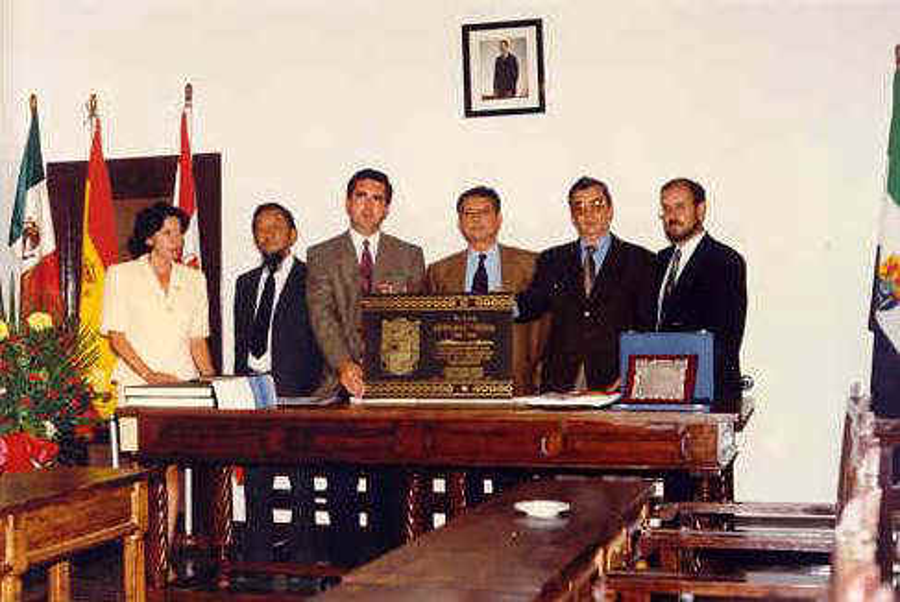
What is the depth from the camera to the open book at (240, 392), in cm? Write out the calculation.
Edge pixels: (213, 393), (276, 391)
True size across the view ≈ 25.1 cm
Size in pixels = √((276 − 213)² + (393 − 391)²) = 63 px
Focal length ≈ 1190 px
Depth = focal length × true size ÷ size in pixels = 1190 × 25.1 ÷ 63 = 474.1 cm
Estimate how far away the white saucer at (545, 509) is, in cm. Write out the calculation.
Edge pixels: (514, 509), (571, 509)
True size across the view ≈ 13.9 cm
Size in pixels = 571 − 514 = 57 px
Depth = focal length × true size ÷ size in pixels = 1190 × 13.9 ÷ 57 = 290.2 cm
